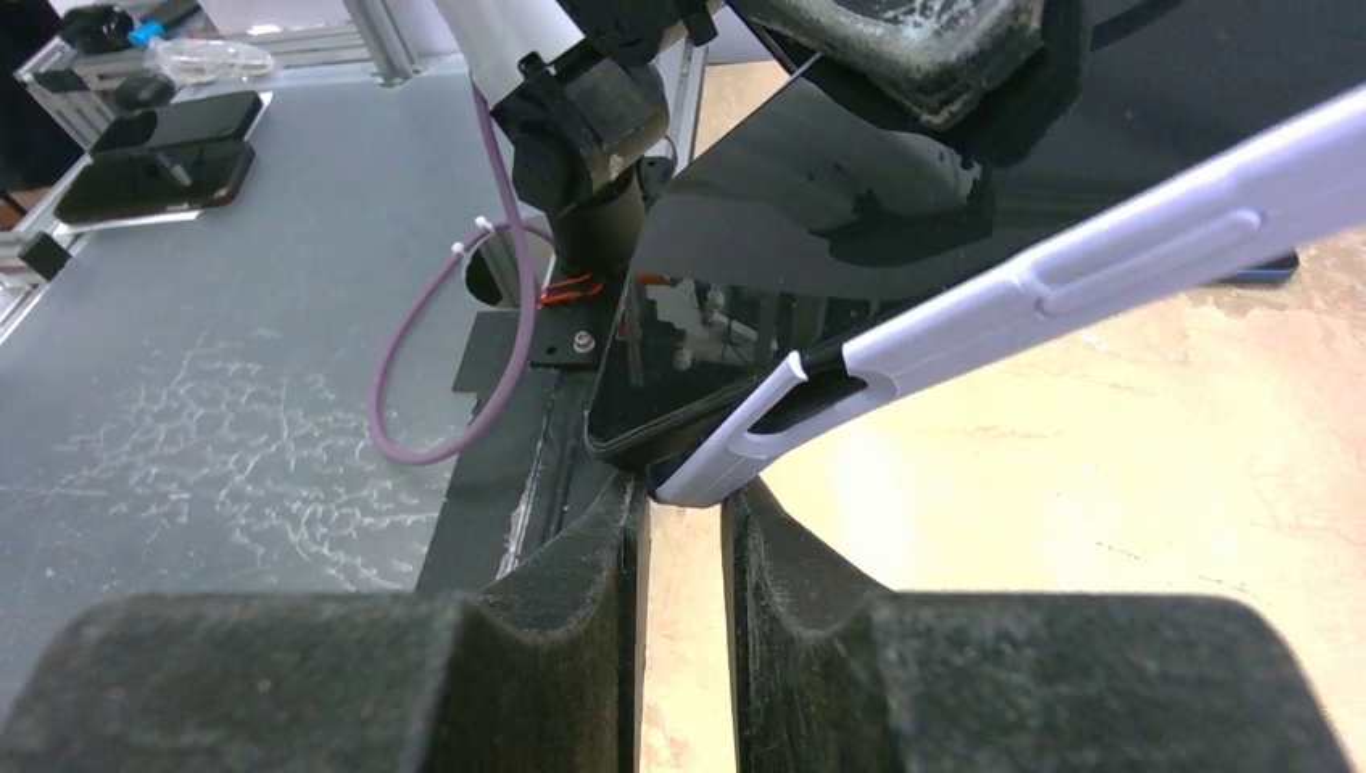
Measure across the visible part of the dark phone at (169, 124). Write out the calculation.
Real size ≈ 15.0 cm
Endpoints: (102, 134), (257, 113)
Apparent size = √((257 - 102)² + (134 - 113)²) = 156 px
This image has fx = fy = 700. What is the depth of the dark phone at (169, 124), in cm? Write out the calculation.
Depth = focal length · real size / apparent size = 700 · 15.0 / 156 = 67.3 cm
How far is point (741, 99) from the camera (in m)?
0.58
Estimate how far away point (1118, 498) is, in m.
0.34
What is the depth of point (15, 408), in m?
0.48
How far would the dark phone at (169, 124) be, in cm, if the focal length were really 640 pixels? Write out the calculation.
Depth = focal length · real size / apparent size = 640 · 15.0 / 156 = 61.5 cm
